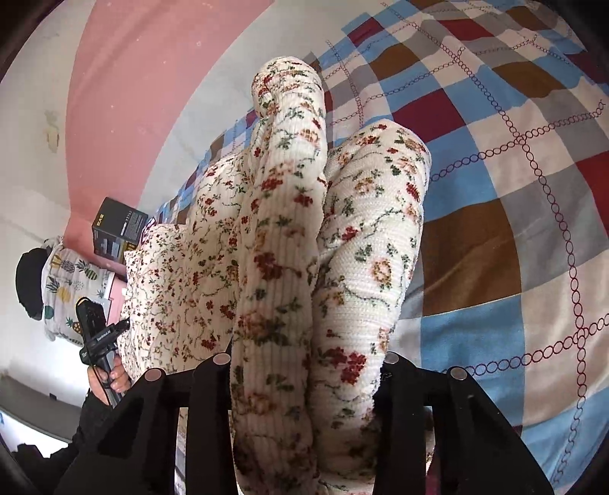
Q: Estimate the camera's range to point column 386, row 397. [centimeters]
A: Estimated at 6.2 cm.
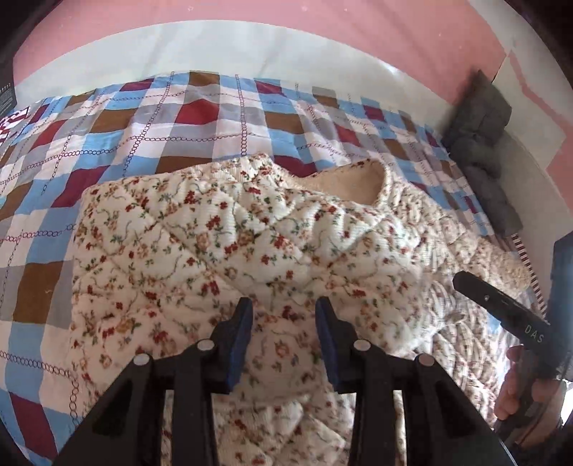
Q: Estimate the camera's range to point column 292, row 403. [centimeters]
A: Estimated at 12.1 cm.
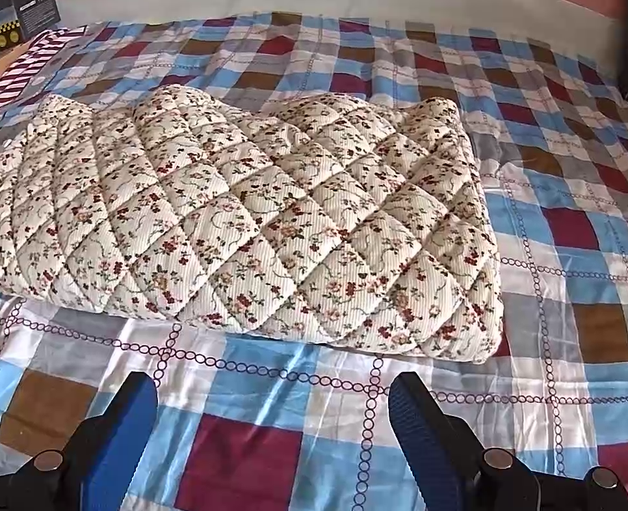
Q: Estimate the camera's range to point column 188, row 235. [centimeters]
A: Estimated at 25.8 cm.
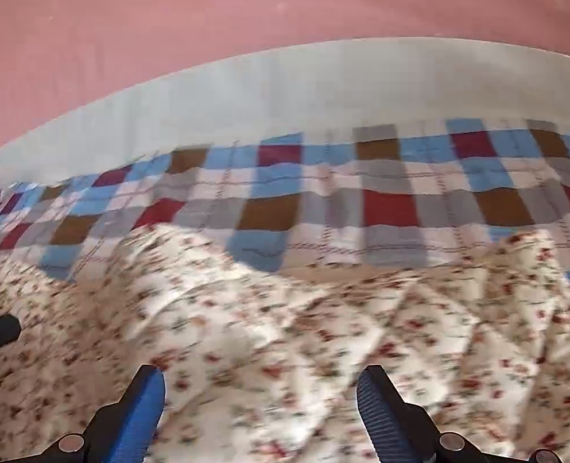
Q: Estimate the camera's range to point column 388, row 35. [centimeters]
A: Estimated at 47.9 cm.
